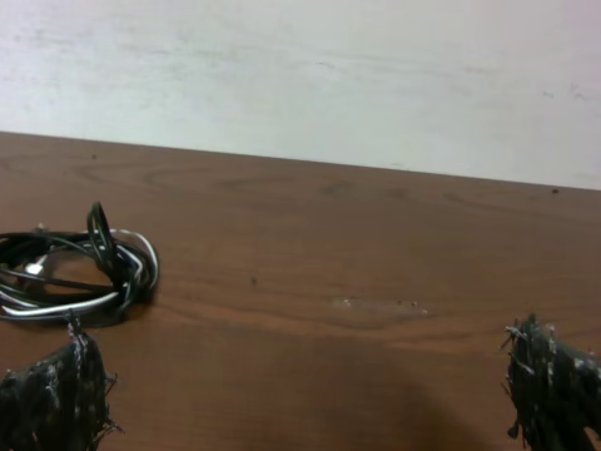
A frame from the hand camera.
In camera coordinates, the spot at [189, 29] has a depth of 52.1 cm.
Between the spot at [43, 249] and the spot at [140, 139], the one more in the foreground is the spot at [43, 249].
The spot at [369, 327] sits 32.6 cm from the camera.
In this image, the depth of the spot at [252, 104] is roughly 56.3 cm.
Of the spot at [323, 380] and the spot at [303, 72], the camera is closer to the spot at [323, 380].
The real-world distance between the spot at [303, 72] and the spot at [252, 104] is approximately 8.4 cm.
